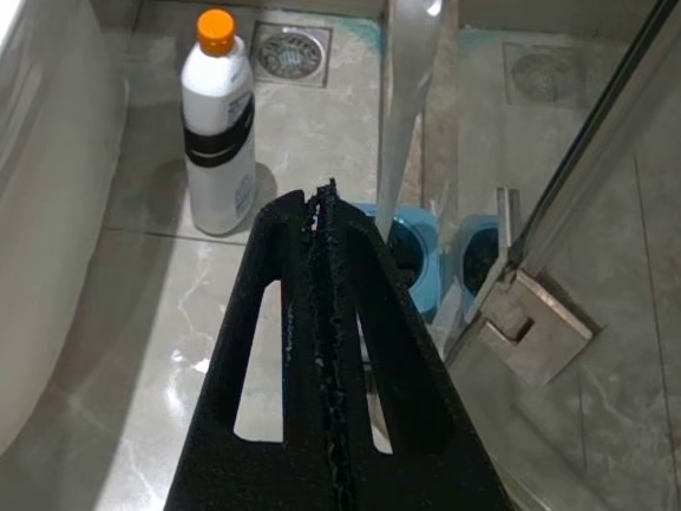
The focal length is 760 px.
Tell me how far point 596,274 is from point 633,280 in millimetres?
19

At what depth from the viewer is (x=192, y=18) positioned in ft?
3.187

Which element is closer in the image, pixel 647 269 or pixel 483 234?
pixel 647 269

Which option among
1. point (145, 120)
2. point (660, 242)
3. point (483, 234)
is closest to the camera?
point (660, 242)

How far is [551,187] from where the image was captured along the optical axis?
0.390 meters

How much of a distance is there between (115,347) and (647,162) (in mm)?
555

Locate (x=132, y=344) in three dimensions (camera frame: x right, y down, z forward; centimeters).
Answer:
(-21.3, 8.9, 74.8)

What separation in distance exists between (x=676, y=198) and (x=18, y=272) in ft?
1.614

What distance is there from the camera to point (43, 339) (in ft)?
2.350

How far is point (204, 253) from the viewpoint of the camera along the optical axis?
81.1 centimetres

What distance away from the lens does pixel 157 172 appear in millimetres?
851

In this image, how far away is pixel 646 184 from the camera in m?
0.348

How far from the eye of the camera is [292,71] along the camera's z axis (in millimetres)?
955

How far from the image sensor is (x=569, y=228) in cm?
39.7

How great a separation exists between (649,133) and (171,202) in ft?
1.950

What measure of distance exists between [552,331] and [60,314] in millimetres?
498

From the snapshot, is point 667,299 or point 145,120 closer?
point 667,299

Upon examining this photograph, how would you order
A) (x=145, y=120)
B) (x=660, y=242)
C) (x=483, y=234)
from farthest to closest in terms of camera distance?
(x=145, y=120), (x=483, y=234), (x=660, y=242)

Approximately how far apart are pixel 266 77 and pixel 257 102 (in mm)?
41

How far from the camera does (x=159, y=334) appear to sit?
758 millimetres

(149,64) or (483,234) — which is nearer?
(483,234)

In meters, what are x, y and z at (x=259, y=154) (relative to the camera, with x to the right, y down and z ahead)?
(-0.100, -0.121, 0.889)

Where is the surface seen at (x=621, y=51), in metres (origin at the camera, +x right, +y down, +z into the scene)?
(0.112, -0.083, 0.326)
